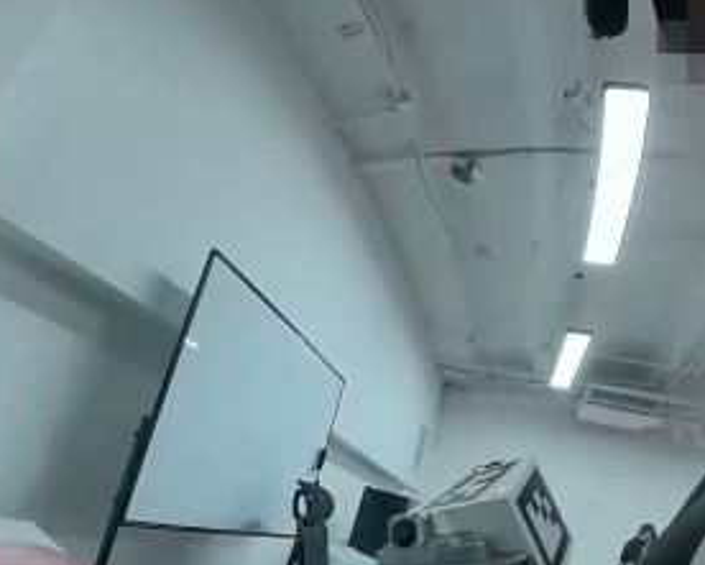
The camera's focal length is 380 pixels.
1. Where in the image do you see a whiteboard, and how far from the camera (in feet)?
column 226, row 435, 4.1 ft
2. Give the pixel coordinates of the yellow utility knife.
not found
